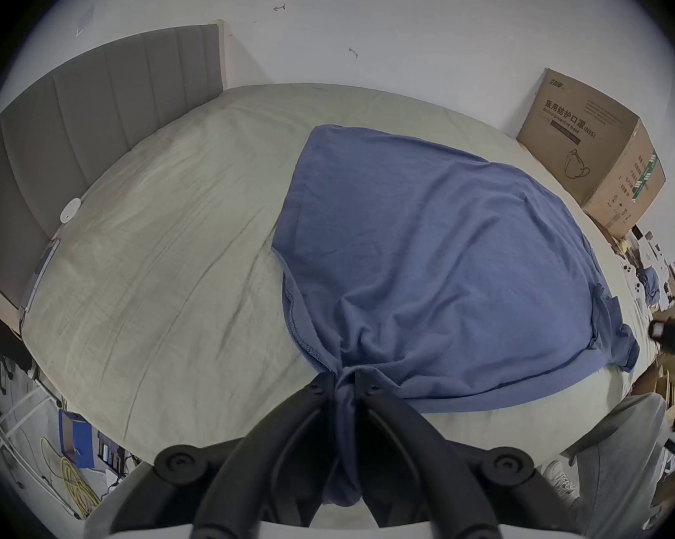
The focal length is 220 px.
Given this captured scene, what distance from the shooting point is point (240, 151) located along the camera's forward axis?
0.31m

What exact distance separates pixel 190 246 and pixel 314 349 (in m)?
0.17

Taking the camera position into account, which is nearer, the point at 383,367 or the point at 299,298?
the point at 383,367

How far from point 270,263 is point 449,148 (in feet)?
1.34

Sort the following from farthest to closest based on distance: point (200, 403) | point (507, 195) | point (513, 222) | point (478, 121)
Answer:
1. point (478, 121)
2. point (507, 195)
3. point (513, 222)
4. point (200, 403)

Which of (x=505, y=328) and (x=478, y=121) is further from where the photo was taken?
(x=478, y=121)

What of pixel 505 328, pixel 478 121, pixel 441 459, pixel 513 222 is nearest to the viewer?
pixel 441 459

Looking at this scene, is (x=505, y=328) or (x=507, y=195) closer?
(x=505, y=328)

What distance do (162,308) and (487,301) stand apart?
0.985ft

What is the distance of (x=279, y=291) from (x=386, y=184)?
19.6 centimetres

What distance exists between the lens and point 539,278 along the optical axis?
20.9 centimetres

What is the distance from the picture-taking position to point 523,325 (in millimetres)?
169

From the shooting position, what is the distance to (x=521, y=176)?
1.196 ft

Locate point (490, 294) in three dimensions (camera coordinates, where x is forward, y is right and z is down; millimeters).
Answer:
(187, 152, 24)

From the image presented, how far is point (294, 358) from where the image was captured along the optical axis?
148mm

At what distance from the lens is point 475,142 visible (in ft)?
1.62

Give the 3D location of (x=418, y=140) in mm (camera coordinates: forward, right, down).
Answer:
(366, 153, -251)

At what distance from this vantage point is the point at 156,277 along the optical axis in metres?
0.17

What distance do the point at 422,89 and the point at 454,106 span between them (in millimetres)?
177

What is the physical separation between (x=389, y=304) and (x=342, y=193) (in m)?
0.15

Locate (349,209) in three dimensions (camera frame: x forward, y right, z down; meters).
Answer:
(0.240, 0.012, -0.066)

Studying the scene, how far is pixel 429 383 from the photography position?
132 mm

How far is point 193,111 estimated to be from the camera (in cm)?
53.2
